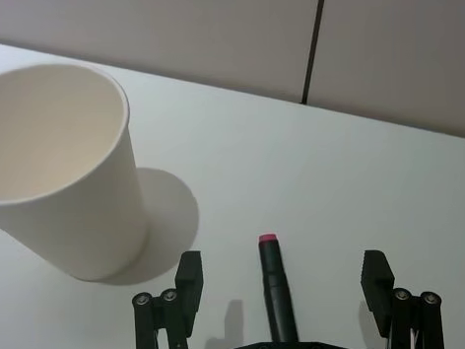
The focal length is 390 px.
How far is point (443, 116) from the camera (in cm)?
32.7
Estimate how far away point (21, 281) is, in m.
0.248
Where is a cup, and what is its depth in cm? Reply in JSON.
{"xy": [49, 172], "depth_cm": 22.1}
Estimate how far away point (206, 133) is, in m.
0.328
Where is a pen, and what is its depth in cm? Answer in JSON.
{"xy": [276, 290], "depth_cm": 23.6}
